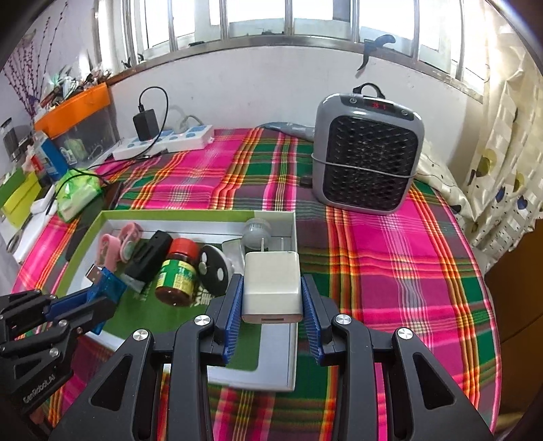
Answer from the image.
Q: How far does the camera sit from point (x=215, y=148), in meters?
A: 0.371m
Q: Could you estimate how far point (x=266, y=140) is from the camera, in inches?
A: 15.2in
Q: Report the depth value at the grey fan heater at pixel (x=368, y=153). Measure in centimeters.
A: 17.9cm
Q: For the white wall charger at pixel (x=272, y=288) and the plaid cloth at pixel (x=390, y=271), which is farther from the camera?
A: the plaid cloth
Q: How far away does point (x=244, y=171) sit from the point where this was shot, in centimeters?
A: 30.8cm
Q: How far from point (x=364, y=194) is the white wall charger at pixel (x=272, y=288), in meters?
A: 0.158m
